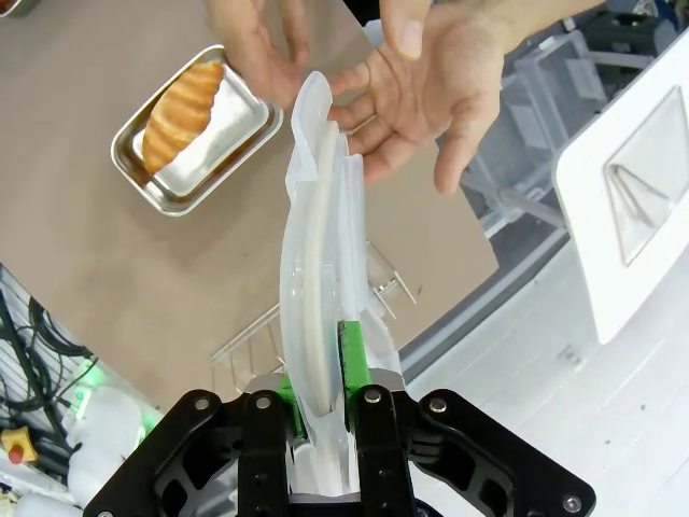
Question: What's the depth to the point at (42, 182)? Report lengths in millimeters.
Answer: 398 mm

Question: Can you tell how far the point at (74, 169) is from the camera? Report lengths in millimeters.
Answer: 408 mm

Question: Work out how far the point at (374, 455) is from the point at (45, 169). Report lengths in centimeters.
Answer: 53.0 cm

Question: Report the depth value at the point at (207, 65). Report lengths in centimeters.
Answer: 37.1 cm

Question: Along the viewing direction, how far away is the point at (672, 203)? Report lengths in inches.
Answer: 28.9 in

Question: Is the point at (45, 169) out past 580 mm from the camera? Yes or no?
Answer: no

